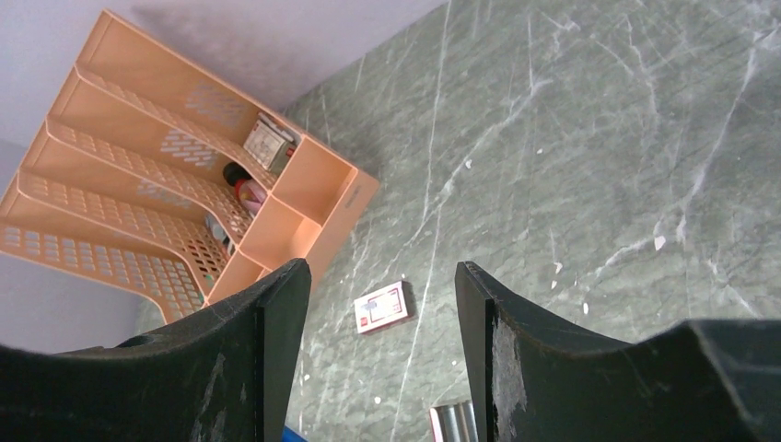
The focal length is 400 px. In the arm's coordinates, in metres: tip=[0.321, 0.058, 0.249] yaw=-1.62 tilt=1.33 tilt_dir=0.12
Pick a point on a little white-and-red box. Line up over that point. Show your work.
Little white-and-red box: at (380, 308)
Where the gripper would land: (561, 335)
Error right in the image ≈ -0.181 m
Error up in the image ≈ 0.042 m
Image right, in the arm's axes = (cos(yaw), sin(yaw)) = (cos(-1.62), sin(-1.62)) = (-0.049, -0.999)
Image up, in the arm's axes = (-sin(yaw), cos(yaw)) = (0.999, -0.049)
Move = error right * image right + error up * image up = -0.181 * (-0.049, -0.999) + 0.042 * (0.999, -0.049) = (0.051, 0.179) m
New position = tip + move = (0.321, 0.058) + (0.051, 0.179) = (0.372, 0.237) m
Distance to move = sqrt(0.051^2 + 0.179^2) = 0.186 m
Lined up already (within 0.02 m)? 0.186 >= 0.02, so no
